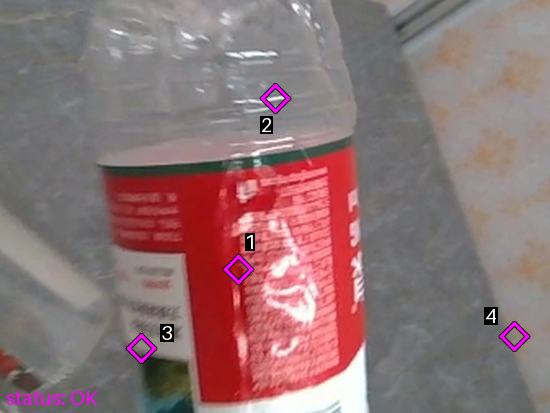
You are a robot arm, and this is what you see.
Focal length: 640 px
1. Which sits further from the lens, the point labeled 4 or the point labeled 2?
point labeled 4
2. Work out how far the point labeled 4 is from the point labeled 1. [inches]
28.3
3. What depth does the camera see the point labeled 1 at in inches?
5.3
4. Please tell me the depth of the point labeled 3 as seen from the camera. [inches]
5.7
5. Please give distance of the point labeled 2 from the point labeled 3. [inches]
2.5
